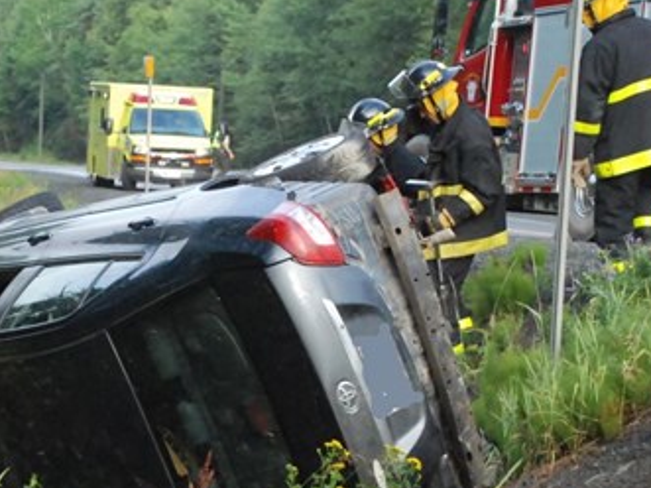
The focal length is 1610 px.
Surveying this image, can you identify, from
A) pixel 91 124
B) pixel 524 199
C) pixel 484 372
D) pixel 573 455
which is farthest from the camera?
pixel 91 124

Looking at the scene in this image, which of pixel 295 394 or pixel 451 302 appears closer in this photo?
pixel 295 394

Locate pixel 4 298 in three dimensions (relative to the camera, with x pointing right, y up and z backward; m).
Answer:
(-1.00, -0.17, -5.02)

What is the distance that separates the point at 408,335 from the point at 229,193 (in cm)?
70

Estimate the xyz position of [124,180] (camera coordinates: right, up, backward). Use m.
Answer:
(-4.47, 1.42, -35.89)

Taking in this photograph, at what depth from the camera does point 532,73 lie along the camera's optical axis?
1489cm

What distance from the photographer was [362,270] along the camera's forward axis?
4.76m

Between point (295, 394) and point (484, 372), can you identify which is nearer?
point (295, 394)

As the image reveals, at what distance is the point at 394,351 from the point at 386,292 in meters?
0.22

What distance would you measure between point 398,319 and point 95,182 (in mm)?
36353

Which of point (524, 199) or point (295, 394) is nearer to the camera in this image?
point (295, 394)

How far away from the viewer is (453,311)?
8025 mm

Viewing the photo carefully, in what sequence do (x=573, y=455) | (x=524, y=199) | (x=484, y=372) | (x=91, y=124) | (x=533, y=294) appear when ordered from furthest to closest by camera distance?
(x=91, y=124), (x=524, y=199), (x=533, y=294), (x=484, y=372), (x=573, y=455)

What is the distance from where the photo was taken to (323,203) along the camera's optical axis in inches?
192

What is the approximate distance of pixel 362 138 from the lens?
6.20 metres

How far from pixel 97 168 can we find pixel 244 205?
118ft

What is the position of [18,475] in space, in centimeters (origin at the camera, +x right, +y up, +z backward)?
(-96, -73, -506)

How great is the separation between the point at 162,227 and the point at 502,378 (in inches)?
96.5

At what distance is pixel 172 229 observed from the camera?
471 cm

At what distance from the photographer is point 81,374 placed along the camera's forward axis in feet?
15.3

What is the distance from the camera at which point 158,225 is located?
15.7 feet

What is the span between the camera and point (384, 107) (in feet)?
27.3

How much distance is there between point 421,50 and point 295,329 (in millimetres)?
45083
